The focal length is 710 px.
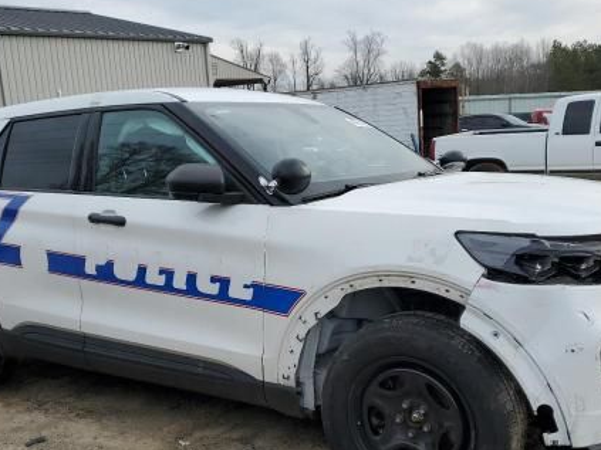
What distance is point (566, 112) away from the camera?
1169cm

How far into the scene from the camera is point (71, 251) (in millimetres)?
3742

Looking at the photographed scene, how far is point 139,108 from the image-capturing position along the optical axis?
12.1ft

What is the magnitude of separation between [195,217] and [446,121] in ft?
55.0

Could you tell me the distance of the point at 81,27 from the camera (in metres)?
26.8

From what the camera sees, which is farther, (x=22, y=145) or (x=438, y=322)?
(x=22, y=145)

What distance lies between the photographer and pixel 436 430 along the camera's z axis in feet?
8.92

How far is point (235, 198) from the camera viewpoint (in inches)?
125

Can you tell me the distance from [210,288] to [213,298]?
5cm

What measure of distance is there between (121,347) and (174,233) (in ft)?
2.37

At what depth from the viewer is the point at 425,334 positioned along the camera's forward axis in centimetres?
264

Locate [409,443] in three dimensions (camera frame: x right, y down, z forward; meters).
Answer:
(0.43, 0.86, 2.78)

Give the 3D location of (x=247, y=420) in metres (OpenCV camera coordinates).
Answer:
(-0.29, 1.09, 3.90)

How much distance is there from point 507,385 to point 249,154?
154 centimetres

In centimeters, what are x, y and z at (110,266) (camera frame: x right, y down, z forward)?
(-97, 21, 358)

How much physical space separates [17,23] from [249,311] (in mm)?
24924

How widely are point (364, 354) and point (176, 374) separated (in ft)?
3.55

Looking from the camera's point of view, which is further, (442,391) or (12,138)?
(12,138)

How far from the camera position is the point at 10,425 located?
4075 millimetres

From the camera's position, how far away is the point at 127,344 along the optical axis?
11.8 ft

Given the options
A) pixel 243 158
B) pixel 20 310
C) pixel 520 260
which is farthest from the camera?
pixel 20 310

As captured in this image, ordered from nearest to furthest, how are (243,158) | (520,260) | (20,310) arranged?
(520,260) → (243,158) → (20,310)

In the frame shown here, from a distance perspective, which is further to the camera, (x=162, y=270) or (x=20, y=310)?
(x=20, y=310)
